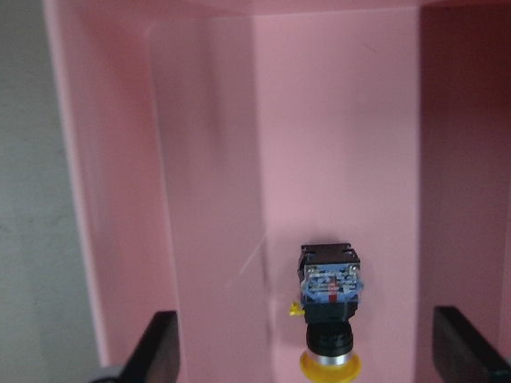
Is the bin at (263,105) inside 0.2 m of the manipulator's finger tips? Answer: Yep
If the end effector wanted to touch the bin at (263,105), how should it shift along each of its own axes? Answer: 0.017 m left / 0.084 m up / 0.072 m forward
